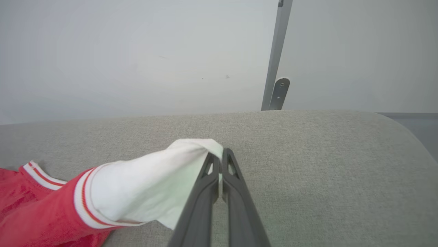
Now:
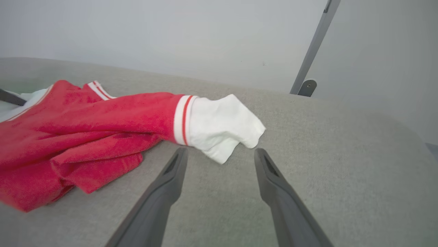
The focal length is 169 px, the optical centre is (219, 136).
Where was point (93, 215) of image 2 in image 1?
out of view
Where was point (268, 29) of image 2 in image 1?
[222, 39]
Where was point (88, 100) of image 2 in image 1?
[22, 190]
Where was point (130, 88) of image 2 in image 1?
[73, 156]
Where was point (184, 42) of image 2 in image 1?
[134, 72]
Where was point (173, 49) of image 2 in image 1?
[125, 82]
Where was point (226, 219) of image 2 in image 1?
out of view
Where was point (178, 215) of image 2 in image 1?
out of view
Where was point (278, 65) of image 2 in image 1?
[243, 73]
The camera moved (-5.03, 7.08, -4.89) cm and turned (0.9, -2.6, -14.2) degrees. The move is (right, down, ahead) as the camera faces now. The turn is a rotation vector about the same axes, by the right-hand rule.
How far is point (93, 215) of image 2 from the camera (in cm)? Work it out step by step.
In image 1: out of view, so can't triangulate
Depth by eye ≈ 17.7 cm
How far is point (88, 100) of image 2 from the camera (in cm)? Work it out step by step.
In image 1: (22, 190)
Lens distortion: too large to triangulate
Depth by eye ≈ 26.8 cm
